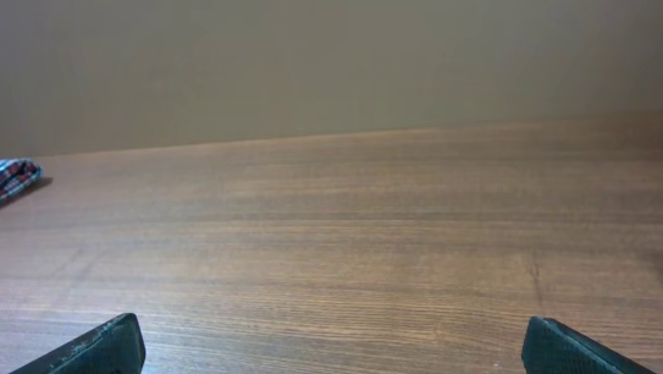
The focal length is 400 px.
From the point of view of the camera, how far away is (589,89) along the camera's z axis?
51.5cm

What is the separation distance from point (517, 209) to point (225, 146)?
0.466 metres

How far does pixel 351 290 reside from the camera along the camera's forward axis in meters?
0.332

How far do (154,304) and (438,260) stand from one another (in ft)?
0.848

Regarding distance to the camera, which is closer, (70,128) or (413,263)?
(413,263)

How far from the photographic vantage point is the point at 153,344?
32.1 centimetres

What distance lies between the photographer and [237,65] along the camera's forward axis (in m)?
0.603

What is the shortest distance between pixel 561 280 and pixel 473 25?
1.137 feet

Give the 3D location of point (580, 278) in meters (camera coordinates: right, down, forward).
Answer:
(0.194, 0.071, 0.299)

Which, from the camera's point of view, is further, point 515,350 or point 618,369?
point 515,350

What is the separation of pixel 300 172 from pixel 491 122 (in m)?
0.284

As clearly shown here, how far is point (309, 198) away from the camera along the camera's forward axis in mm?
473

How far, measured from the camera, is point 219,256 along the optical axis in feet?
1.331

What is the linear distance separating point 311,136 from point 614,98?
42.9 centimetres

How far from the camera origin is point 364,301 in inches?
12.60

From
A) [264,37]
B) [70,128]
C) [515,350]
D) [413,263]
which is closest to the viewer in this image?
[515,350]

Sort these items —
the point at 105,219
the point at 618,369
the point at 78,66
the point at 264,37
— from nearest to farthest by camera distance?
the point at 618,369 < the point at 105,219 < the point at 264,37 < the point at 78,66

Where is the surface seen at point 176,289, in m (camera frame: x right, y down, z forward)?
(-0.145, 0.096, 0.374)

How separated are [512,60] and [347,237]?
33.4 centimetres

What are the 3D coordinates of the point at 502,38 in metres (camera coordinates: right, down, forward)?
(0.221, -0.192, 0.504)

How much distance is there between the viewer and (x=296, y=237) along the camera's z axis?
1.349ft

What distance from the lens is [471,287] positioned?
0.311 meters

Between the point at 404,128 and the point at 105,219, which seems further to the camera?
the point at 404,128
